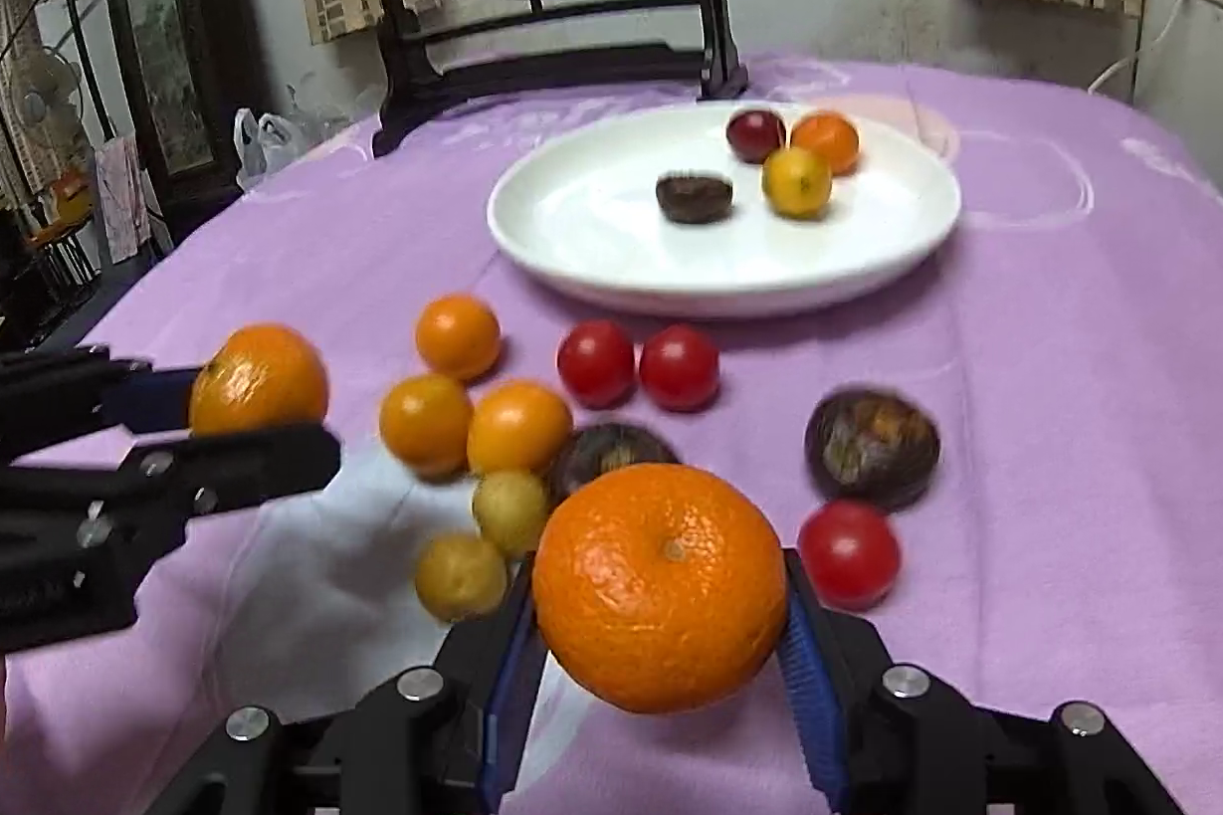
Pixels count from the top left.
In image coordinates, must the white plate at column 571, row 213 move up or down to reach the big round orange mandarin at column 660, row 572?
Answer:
down
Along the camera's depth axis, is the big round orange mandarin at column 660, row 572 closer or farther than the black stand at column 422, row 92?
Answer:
closer
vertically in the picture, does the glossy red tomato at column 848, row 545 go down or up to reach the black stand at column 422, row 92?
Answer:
up
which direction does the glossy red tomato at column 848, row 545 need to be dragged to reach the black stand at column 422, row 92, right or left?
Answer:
left
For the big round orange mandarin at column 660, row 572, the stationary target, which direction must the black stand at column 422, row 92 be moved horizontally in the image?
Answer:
right
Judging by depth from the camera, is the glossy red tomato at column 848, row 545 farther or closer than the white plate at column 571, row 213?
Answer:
closer
